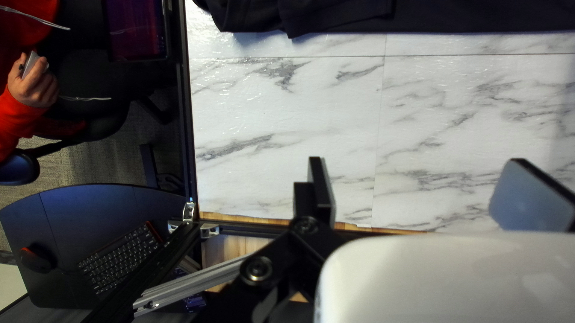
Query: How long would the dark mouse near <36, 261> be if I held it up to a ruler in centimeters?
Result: 10.4 cm
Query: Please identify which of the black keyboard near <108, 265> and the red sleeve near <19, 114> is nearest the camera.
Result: The red sleeve
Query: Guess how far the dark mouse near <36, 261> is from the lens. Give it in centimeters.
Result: 92.4 cm
